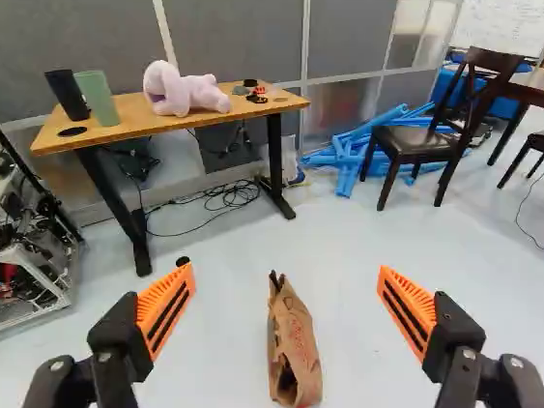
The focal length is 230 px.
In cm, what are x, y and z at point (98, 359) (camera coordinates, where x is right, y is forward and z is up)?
(-7.7, 10.2, -6.9)

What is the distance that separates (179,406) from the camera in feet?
2.498

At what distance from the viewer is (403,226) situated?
140.8cm

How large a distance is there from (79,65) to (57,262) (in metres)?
0.935

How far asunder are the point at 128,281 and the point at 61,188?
74.3 centimetres

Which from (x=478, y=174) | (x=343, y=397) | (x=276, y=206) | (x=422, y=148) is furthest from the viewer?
(x=478, y=174)

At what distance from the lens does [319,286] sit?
1.103 metres

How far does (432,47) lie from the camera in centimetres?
219.0

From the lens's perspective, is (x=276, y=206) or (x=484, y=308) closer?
(x=484, y=308)

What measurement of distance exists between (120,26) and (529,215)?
104.41 inches

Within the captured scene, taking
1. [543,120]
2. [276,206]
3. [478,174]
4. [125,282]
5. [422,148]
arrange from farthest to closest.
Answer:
[543,120], [478,174], [276,206], [422,148], [125,282]

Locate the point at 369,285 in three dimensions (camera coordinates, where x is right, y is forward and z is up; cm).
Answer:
(48.2, 109.0, -40.4)

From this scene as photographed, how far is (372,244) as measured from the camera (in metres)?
1.303

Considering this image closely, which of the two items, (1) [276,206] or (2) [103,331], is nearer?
(2) [103,331]

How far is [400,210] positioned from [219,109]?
1301 millimetres

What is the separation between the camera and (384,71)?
81.55 inches

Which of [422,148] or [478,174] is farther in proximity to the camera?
[478,174]

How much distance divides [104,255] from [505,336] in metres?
1.995

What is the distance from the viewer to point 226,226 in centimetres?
149.2

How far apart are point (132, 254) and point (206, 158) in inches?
30.83

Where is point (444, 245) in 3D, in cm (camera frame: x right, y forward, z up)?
(100.9, 126.5, -23.9)

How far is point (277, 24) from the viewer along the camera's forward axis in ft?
4.873

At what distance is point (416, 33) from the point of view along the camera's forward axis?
203.5 centimetres
